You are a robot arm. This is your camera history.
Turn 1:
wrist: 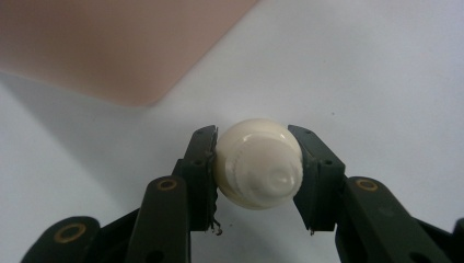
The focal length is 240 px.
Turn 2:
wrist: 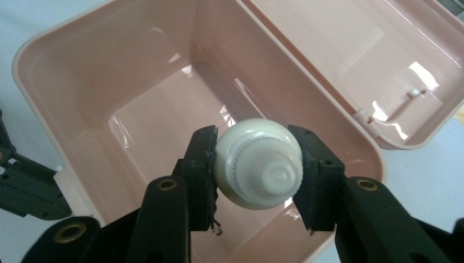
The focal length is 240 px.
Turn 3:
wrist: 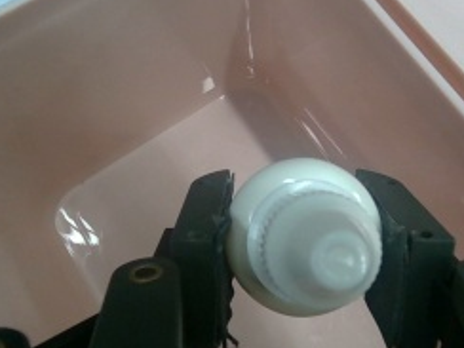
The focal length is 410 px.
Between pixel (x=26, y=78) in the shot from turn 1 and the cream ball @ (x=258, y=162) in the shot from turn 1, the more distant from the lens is pixel (x=26, y=78) in the shot from turn 1.
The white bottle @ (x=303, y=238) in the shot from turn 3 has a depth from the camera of 7.3 cm.
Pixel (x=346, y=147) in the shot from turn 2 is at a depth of 17.3 cm.
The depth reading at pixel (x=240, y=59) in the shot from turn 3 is 22.7 cm.
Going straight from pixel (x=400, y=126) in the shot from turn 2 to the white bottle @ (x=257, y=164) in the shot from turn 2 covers 15.7 cm.
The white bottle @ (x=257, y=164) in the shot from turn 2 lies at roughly 7.4 cm from the camera.
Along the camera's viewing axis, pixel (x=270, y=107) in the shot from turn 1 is 13.2 cm out.
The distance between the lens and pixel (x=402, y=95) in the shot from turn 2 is 19.9 cm.
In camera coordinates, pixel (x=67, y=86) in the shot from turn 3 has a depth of 17.1 cm.
